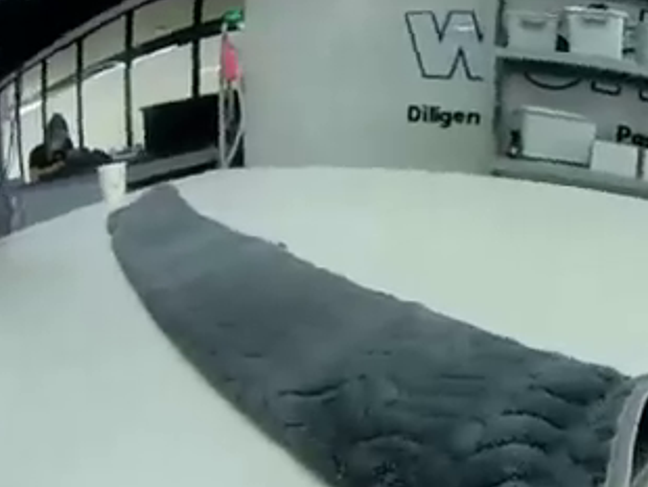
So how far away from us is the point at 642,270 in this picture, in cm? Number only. 37.2
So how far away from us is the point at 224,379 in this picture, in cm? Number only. 22.6
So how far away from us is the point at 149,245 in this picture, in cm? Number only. 46.5
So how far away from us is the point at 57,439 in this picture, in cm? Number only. 18.4
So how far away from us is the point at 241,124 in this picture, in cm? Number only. 295.2
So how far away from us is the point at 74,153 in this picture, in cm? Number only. 273.1
